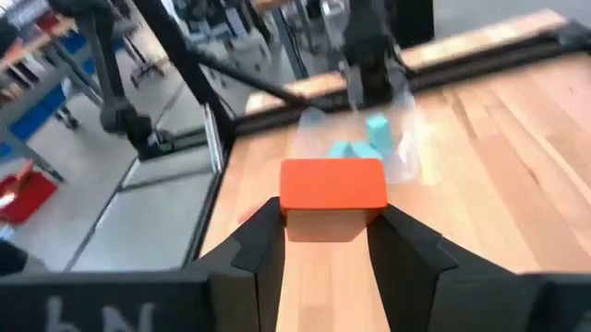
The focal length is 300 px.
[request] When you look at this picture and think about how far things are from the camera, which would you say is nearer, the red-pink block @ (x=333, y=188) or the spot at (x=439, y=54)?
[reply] The closer one is the red-pink block @ (x=333, y=188).
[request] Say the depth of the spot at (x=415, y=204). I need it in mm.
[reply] The depth is 440 mm.
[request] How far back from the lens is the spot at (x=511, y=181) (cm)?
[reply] About 41.3 cm from the camera.
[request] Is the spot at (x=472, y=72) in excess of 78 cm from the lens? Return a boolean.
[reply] false
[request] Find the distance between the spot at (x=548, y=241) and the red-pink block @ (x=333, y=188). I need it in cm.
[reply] About 39.7 cm, straight-line.
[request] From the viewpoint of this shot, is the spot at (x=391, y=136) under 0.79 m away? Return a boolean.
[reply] true
